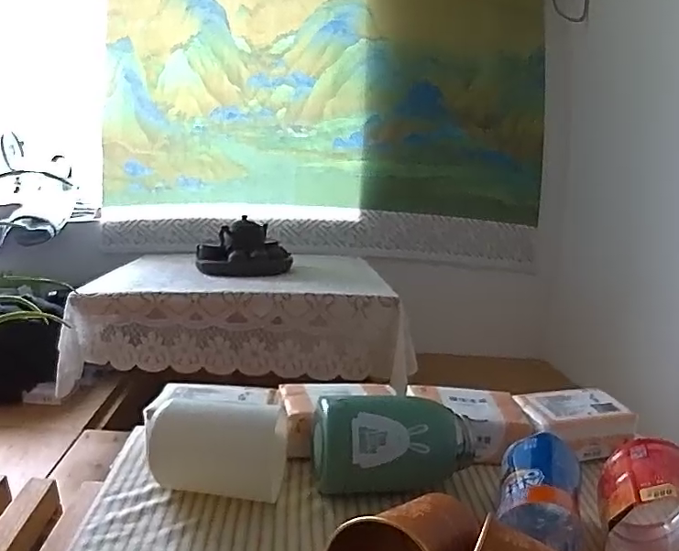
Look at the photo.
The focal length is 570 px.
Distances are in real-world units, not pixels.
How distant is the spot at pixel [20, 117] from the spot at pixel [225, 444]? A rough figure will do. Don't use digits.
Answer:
eight feet
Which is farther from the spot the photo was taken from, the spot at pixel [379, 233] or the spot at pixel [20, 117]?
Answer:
the spot at pixel [20, 117]
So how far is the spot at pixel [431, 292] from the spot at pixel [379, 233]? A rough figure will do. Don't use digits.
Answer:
one foot
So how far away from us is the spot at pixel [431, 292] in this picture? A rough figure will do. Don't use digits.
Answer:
six feet
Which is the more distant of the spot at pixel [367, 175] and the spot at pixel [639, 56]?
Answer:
the spot at pixel [367, 175]
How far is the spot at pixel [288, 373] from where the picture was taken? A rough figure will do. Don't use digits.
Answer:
four feet
